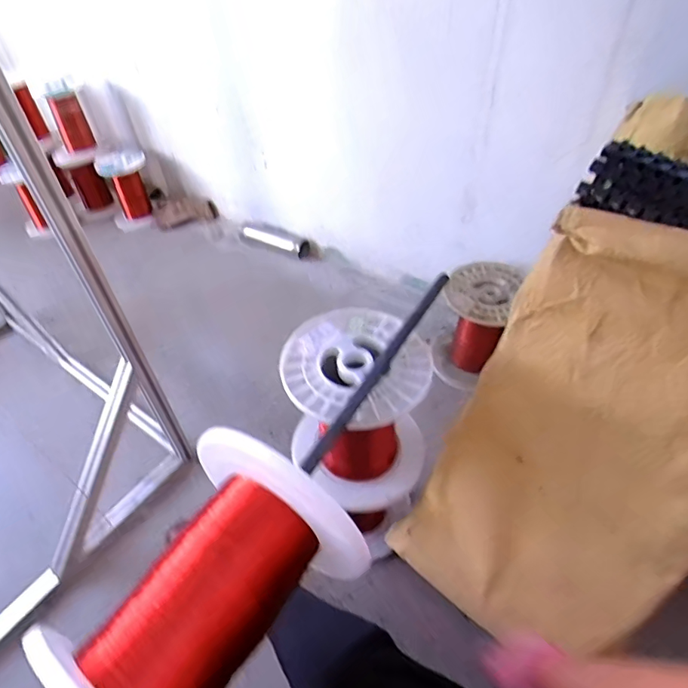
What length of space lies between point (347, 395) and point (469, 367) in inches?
24.48

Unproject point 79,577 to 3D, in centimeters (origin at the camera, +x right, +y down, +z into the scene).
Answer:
(-57.7, 50.9, 98.8)

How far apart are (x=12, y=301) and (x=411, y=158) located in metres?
1.069

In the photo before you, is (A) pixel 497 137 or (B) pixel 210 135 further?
(B) pixel 210 135

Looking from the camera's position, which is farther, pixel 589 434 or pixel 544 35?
pixel 544 35

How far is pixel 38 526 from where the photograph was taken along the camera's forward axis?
96.0cm

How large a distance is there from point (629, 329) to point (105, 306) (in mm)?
705

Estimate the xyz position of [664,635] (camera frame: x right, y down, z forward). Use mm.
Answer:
(557, 512, 887)

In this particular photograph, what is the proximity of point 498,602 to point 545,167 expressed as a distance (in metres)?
0.778

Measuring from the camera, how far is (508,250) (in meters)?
1.105

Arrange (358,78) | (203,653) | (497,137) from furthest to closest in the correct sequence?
(358,78) → (497,137) → (203,653)

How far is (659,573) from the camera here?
602 millimetres

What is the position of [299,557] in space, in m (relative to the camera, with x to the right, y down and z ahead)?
(-0.044, 0.205, 0.457)

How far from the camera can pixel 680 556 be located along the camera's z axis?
595 millimetres

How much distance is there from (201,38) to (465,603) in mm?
1437

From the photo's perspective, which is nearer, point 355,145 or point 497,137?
point 497,137

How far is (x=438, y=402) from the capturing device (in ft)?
3.761

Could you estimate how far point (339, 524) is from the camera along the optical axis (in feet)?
1.439

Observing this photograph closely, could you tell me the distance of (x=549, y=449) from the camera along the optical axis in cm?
64.9

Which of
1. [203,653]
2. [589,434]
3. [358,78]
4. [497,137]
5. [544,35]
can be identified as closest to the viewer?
[203,653]

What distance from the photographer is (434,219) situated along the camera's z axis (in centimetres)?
119.6

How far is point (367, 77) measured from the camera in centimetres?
111.3

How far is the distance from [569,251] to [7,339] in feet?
4.780
